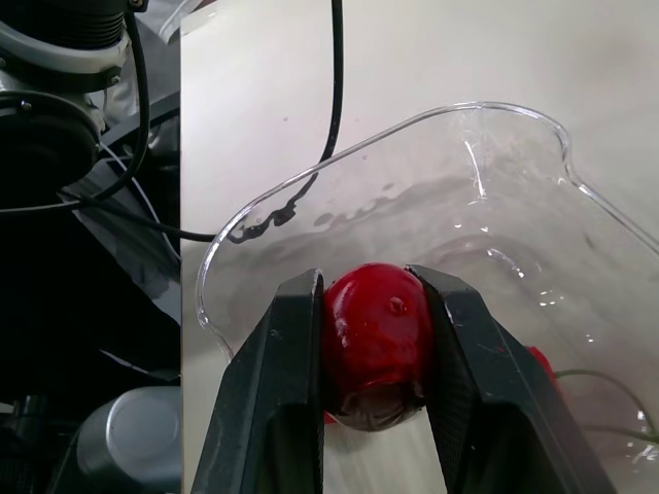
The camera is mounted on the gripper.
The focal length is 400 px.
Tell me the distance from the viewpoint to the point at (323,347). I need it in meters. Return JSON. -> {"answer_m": 0.073}
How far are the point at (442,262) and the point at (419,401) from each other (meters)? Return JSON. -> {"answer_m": 0.151}
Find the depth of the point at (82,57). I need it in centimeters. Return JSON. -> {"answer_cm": 19.4}
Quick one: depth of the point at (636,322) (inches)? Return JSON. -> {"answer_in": 6.4}
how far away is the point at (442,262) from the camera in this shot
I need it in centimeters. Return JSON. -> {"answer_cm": 21.7}
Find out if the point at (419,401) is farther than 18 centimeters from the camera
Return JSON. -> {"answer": false}
